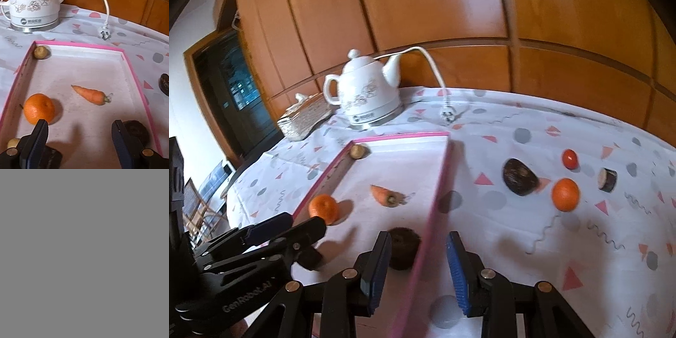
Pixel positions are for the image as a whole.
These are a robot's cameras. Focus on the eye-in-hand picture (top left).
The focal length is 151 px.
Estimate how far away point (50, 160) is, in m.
0.129
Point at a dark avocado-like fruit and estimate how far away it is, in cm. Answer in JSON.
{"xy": [167, 84], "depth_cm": 26.2}
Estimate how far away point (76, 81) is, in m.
0.258
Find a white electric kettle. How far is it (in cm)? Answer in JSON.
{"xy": [35, 0], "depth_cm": 32.4}
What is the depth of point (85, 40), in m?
0.336
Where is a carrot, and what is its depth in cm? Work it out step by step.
Position in the image: (89, 95)
Edge pixels: (74, 91), (110, 101)
Apparent size = √((110 − 74)² + (101 − 91)²) = 37 px
Physical size ≈ 5.9 cm
Distance from the camera = focal length × physical size ÷ apparent size = 151 × 5.9 ÷ 37 = 24.1 cm
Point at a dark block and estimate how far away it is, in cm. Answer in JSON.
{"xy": [51, 162], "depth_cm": 12.8}
